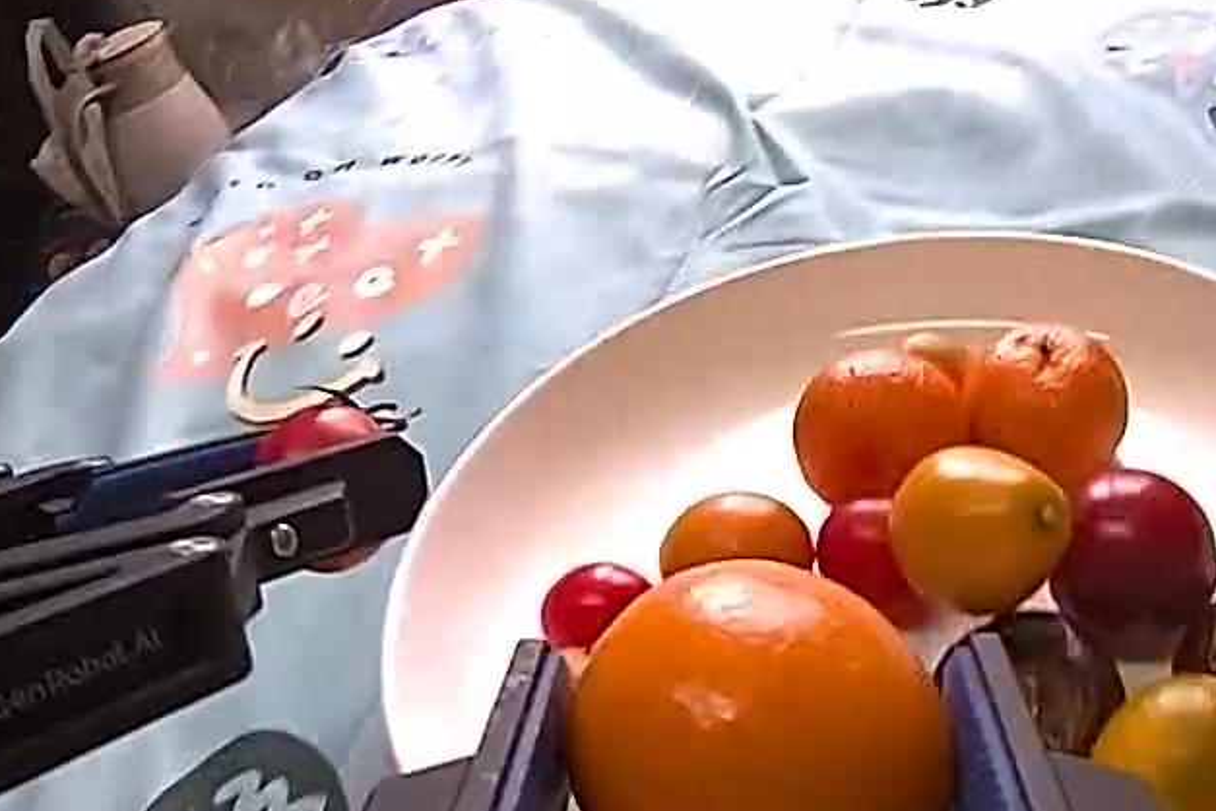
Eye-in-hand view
An arrow drawn on the photo from the orange-yellow fruit at (982,526) to the large orange fruit at (757,736) points which way horizontally, left or right?
Options: right | left

left

If the orange-yellow fruit at (982,526) rolls and bumps the large orange fruit at (757,736), does the large orange fruit at (757,736) get pushed right or left as the camera sees it?
Options: right | left

left

Is it correct to say that the orange-yellow fruit at (982,526) sits farther from the camera than the large orange fruit at (757,736)?
Options: yes | no

yes

